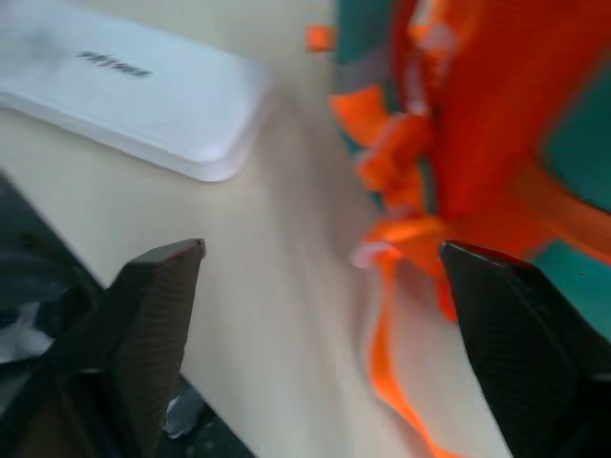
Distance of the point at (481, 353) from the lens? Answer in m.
Looks like 0.080 m.
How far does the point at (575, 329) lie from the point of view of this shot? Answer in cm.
I'd say 6.0 cm.
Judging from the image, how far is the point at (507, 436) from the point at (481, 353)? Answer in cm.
Roughly 1.6 cm in a straight line.
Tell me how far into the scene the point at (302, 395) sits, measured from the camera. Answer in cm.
The depth is 17.3 cm.
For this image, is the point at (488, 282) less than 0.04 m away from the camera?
no
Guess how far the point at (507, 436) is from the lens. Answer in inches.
2.8 in from the camera.
